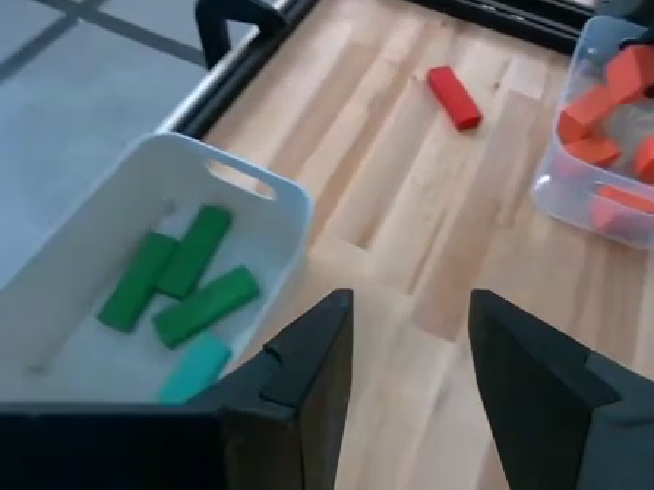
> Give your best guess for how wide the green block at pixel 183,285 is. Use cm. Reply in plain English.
Edge to edge, the green block at pixel 183,285 spans 2.7 centimetres.
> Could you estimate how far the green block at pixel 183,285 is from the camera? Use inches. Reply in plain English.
The green block at pixel 183,285 appears at a camera distance of 13.7 inches.
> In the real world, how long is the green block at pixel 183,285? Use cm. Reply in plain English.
Measured along its longest side, the green block at pixel 183,285 is about 8.0 centimetres.
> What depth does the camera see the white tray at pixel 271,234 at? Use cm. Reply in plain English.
The white tray at pixel 271,234 has a depth from the camera of 37.9 centimetres.
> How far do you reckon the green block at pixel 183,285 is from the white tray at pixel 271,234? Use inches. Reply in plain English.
The straight-line distance between the green block at pixel 183,285 and the white tray at pixel 271,234 is 3.0 inches.
